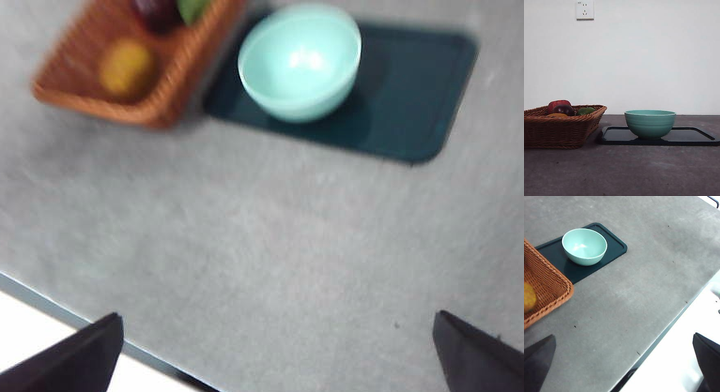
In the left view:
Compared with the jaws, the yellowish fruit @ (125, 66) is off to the left.
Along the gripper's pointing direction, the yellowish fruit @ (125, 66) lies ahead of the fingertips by 39.1 cm.
